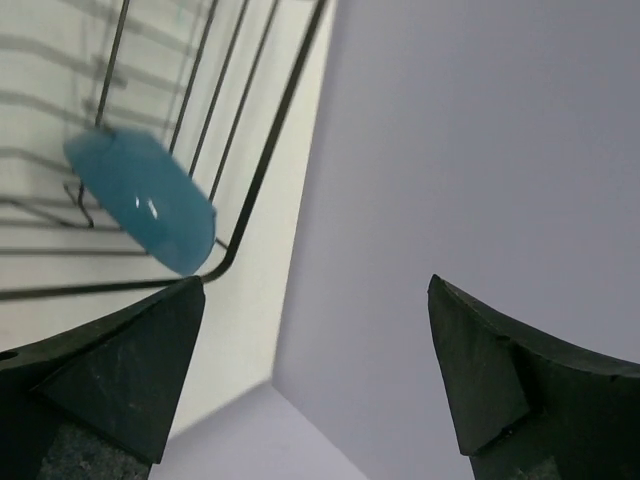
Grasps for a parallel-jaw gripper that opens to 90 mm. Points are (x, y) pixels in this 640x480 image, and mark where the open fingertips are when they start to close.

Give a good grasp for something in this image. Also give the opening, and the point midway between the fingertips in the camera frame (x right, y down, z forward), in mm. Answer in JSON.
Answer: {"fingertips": [[109, 243], [201, 169]], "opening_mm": 73, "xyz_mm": [-109, -21, 250]}

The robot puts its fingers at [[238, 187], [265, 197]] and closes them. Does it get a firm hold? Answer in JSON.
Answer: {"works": false, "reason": "off_balance"}

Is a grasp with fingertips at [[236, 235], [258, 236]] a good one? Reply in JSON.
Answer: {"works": false, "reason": "finger_hits_object"}

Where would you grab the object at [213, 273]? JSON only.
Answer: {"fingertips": [[218, 233], [248, 238]]}

